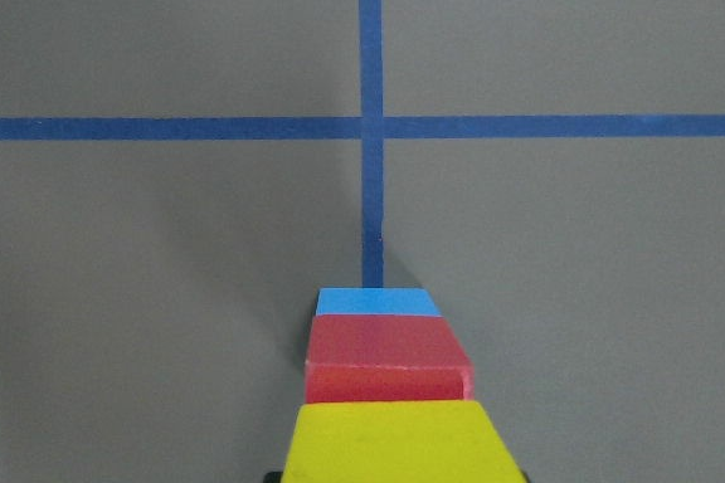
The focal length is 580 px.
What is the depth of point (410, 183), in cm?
26.5
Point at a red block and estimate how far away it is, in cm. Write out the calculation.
Location: (366, 357)
Opposite edges: (307, 358), (467, 358)
Apparent size = 467 - 307 = 160 px
Real size ~ 5.0 cm
Distance = focal length * real size / apparent size = 580 * 5.0 / 160 = 18.1 cm
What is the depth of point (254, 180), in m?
0.26
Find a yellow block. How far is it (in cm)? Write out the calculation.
Location: (363, 442)
Opposite edges: (292, 441), (501, 441)
Apparent size = 501 - 292 = 209 px
Real size ~ 5.2 cm
Distance = focal length * real size / apparent size = 580 * 5.2 / 209 = 14.4 cm
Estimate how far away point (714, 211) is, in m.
0.27
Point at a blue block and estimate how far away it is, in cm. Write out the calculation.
Location: (337, 301)
Opposite edges: (319, 301), (433, 302)
Apparent size = sqrt((433 - 319)**2 + (302 - 301)**2) = 114 px
Real size ~ 4.7 cm
Distance = focal length * real size / apparent size = 580 * 4.7 / 114 = 23.9 cm
